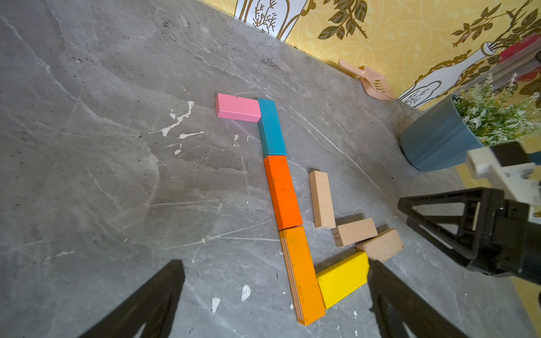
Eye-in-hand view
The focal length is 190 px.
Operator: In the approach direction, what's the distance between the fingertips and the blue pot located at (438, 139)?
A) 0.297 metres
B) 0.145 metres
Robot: A
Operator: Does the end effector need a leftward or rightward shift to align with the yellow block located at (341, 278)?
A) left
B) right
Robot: B
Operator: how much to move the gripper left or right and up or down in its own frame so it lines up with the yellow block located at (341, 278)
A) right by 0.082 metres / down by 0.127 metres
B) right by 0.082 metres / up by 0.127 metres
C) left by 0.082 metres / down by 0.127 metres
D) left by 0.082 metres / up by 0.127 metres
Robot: A
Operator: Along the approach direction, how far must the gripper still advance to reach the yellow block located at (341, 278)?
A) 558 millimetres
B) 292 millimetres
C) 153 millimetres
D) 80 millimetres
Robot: D
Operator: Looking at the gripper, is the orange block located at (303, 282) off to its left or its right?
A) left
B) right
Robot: B
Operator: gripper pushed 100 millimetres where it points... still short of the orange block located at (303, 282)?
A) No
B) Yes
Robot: A
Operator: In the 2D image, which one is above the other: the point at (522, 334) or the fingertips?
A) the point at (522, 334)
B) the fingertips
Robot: B
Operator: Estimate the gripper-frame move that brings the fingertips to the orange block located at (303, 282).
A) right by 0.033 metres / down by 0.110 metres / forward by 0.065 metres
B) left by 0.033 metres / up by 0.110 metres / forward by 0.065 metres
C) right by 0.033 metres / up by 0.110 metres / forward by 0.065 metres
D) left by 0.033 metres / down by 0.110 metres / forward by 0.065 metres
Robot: A
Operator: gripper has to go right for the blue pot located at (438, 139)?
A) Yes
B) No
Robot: A
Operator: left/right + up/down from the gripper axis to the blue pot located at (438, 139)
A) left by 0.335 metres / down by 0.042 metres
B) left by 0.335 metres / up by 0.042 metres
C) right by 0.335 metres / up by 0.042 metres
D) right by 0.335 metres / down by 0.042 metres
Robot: D
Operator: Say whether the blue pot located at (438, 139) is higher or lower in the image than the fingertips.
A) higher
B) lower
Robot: A
